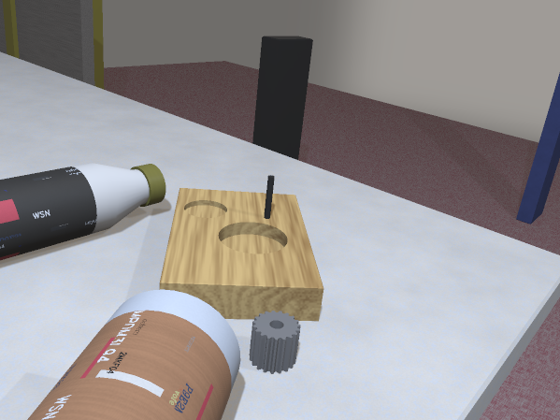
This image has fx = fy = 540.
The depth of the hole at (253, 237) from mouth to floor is 0.009 metres.
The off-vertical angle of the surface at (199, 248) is 90°.
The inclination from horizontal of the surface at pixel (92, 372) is 18°.
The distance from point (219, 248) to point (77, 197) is 0.095 metres.
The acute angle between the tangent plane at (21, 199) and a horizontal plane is 42°.
